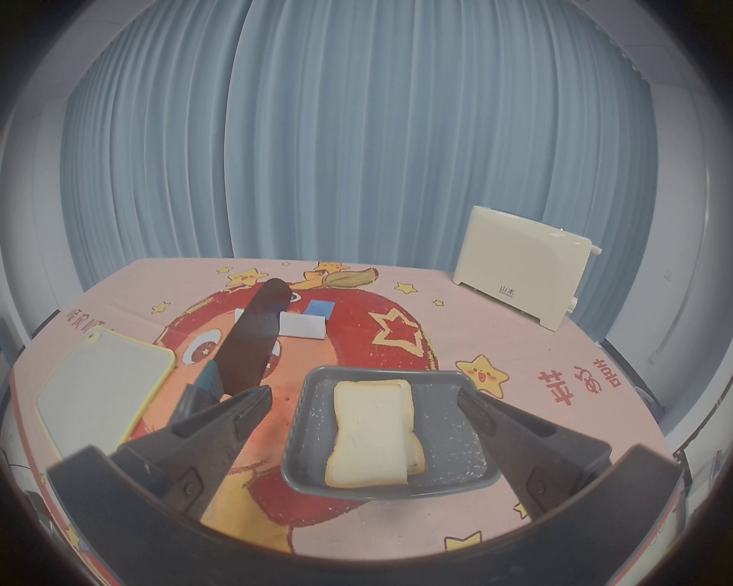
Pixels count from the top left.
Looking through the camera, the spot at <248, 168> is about 29.0 inches away.
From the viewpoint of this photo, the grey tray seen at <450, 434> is 5.1 inches away.
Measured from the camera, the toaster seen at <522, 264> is 11.0 inches away.
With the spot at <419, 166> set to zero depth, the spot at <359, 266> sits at -12.2 inches.
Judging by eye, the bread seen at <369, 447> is 4.2 inches from the camera.
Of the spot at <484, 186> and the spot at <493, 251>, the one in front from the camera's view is the spot at <493, 251>.
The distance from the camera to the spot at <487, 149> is 27.5 inches.
